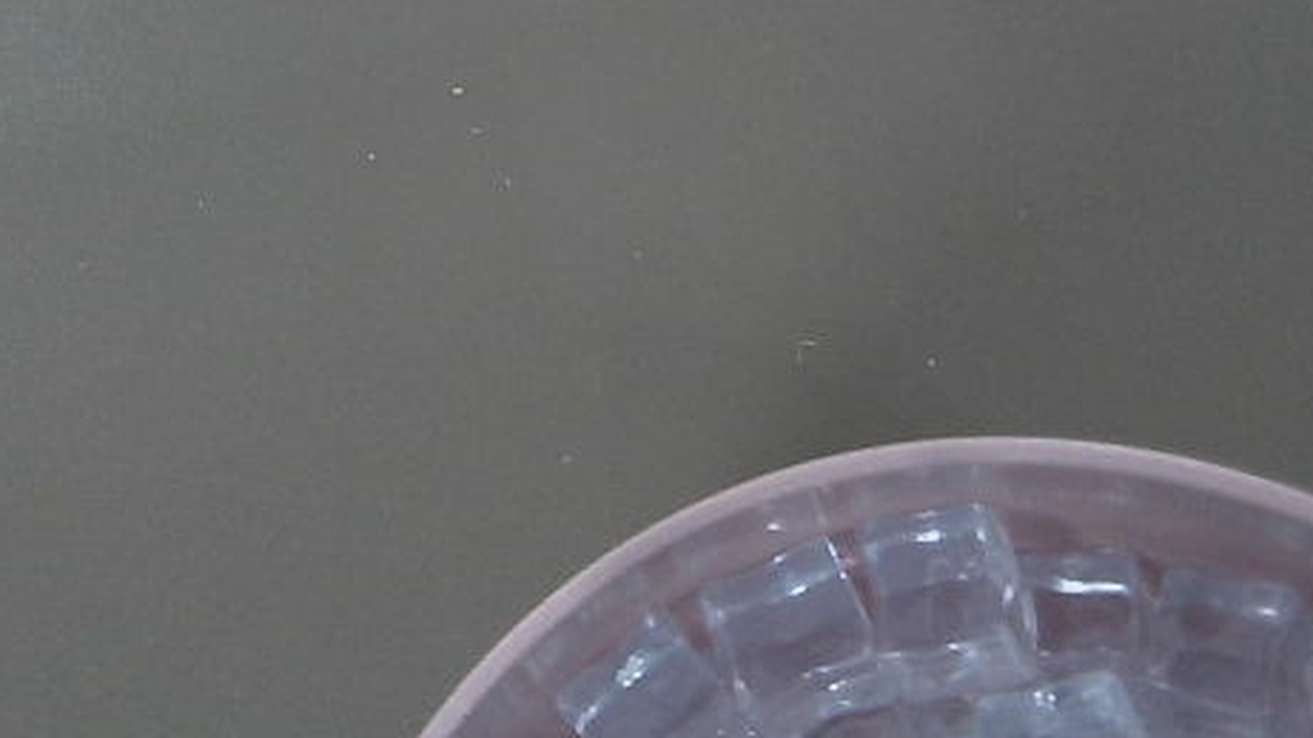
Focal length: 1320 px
Is the ice located at <787, 622> small enough across to fit a 0.011 m opening?
No
The ice located at <787, 622> is how far from the camera?
Approx. 0.212 m
